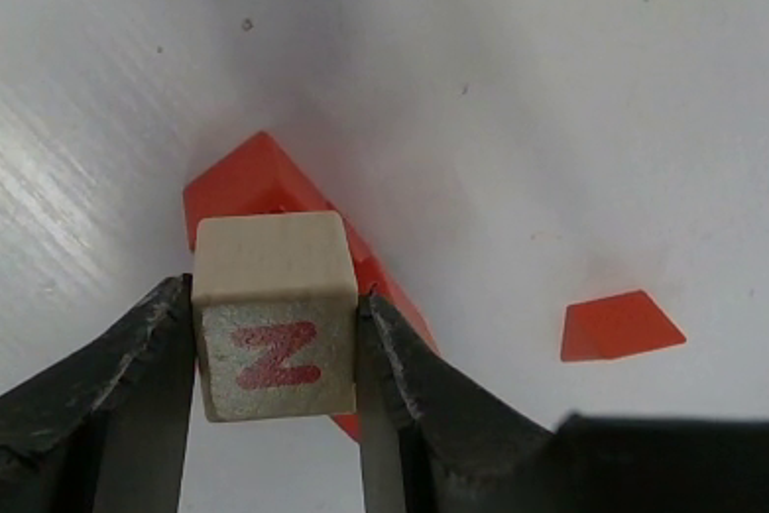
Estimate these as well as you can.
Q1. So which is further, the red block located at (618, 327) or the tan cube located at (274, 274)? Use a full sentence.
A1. Between the red block located at (618, 327) and the tan cube located at (274, 274), the more distant from the lens is the red block.

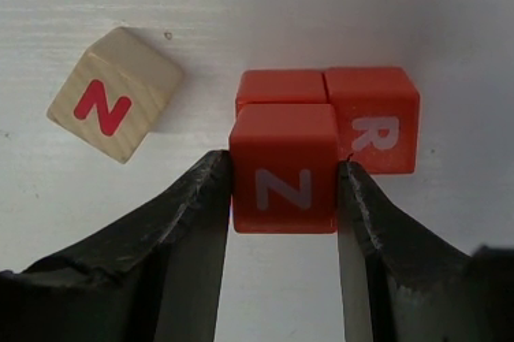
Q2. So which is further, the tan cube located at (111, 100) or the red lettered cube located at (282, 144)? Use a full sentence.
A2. Between the tan cube located at (111, 100) and the red lettered cube located at (282, 144), the more distant from the lens is the tan cube.

